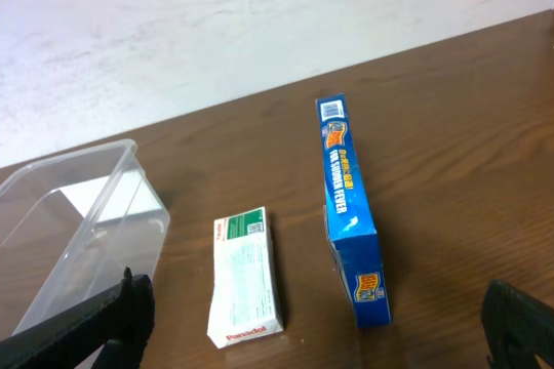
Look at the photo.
Q1. Tell me whether the barcode at column 332, row 111 sits left of the fingers. Return a boolean.
A1. false

Q2. Ignoring left-right and up-down, how far ahead of the fingers along the gripper's axis is the barcode at column 332, row 111? Roughly is fine.
A2. That'd be 204 millimeters.

Q3. In the hand cam, gripper up or down to aim squarely at the barcode at column 332, row 111?
A3. Up, toward the barcode at column 332, row 111.

